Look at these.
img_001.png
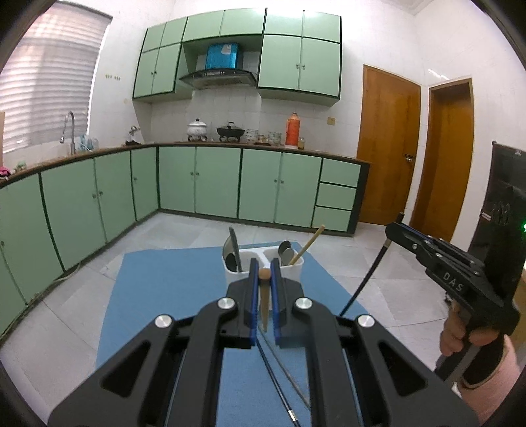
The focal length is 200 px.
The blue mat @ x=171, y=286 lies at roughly 1.4 ft from the camera.
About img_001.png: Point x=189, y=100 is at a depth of 7.1 ft.
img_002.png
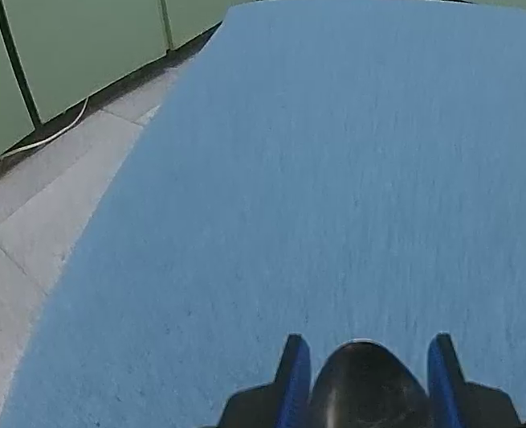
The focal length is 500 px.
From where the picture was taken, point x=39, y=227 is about 3.5 ft away.
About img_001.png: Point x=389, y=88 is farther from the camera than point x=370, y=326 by 5.7 ft.
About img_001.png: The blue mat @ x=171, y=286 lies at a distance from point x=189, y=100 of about 8.3 ft.
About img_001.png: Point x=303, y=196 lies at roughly 6.2 ft from the camera.
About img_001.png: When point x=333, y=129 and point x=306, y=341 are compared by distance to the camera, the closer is point x=306, y=341.
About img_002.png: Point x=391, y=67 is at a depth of 1.0 ft.
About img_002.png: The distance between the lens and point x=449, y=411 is 0.3 ft.
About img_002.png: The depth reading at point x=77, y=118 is 4.5 ft.
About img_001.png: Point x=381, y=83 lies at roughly 5.9 ft from the camera.
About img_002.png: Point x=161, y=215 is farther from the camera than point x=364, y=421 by 0.4 ft.
